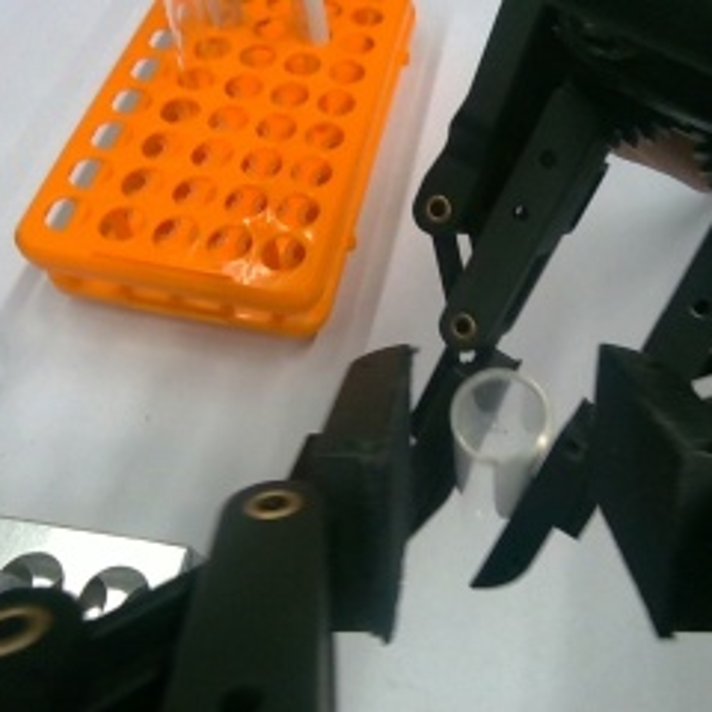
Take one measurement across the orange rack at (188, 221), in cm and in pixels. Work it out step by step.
True span: about 12.6 cm
Edges: (93, 105), (364, 183)
Span in the image = sqrt((364 - 93)^2 + (183 - 105)^2) = 282 px
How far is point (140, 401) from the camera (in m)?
0.275
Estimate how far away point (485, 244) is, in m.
0.124
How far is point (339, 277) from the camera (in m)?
0.298
